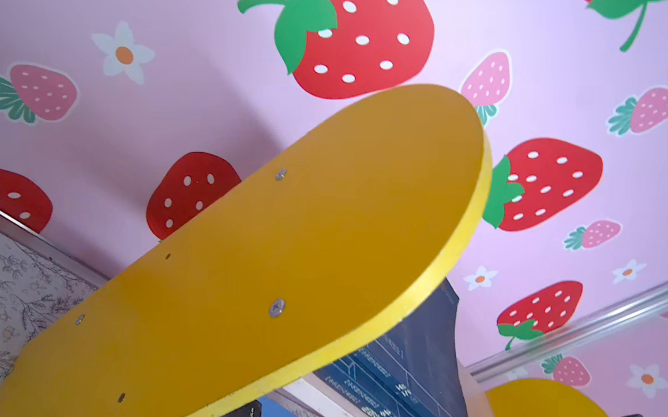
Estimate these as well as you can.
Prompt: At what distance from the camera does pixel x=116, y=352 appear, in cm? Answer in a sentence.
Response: The distance from the camera to pixel x=116, y=352 is 29.0 centimeters.

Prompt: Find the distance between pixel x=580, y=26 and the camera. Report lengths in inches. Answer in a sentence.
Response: From the viewpoint of this photo, pixel x=580, y=26 is 19.2 inches away.

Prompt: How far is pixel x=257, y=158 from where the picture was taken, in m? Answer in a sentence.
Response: From the lens, pixel x=257, y=158 is about 0.538 meters away.

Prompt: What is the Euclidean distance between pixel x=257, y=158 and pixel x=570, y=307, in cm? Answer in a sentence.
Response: Between pixel x=257, y=158 and pixel x=570, y=307, the distance is 72.2 centimeters.

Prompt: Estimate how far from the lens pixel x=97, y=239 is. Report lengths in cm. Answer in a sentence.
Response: The range from the camera to pixel x=97, y=239 is 57.5 centimeters.

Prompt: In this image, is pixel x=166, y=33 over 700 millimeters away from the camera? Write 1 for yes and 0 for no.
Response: 0

